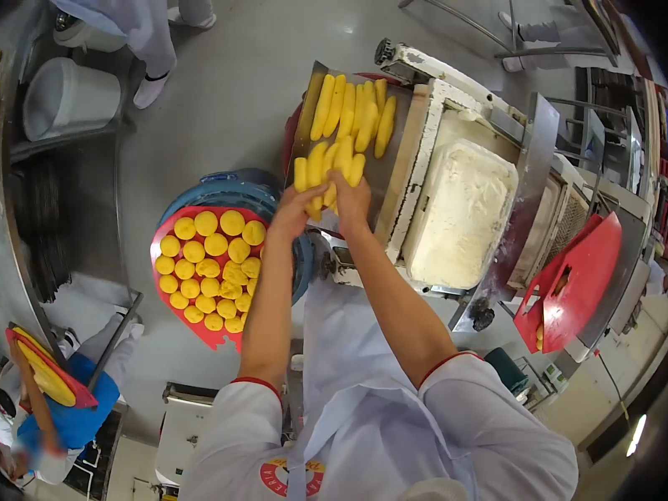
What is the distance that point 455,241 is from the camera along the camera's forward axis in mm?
490

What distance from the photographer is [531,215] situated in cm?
43.0

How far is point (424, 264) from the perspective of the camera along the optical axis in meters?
0.49

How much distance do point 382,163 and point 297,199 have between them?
299 millimetres

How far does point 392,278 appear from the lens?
14.17 inches

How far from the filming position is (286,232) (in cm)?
45.6

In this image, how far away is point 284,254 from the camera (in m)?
0.45

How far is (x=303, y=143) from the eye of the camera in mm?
530

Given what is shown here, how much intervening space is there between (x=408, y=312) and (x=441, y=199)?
24.0 centimetres

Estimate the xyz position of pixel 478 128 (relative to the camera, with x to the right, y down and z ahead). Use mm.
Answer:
(304, -246, 423)

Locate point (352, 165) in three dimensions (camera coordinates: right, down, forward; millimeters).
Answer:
(38, -161, 469)

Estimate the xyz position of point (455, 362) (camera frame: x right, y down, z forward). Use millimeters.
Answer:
(146, 130, 257)

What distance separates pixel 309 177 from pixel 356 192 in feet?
0.31

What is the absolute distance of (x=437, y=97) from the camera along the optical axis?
14.06 inches

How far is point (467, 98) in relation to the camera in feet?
1.19

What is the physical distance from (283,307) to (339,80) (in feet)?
1.59
